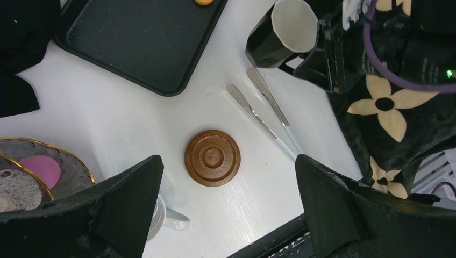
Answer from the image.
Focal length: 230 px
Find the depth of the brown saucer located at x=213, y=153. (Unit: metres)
0.450 m
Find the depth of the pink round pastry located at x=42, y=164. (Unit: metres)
0.339 m
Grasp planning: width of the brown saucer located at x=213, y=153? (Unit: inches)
4.2 in
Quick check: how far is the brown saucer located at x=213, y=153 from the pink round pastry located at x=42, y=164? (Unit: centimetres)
26.8 cm
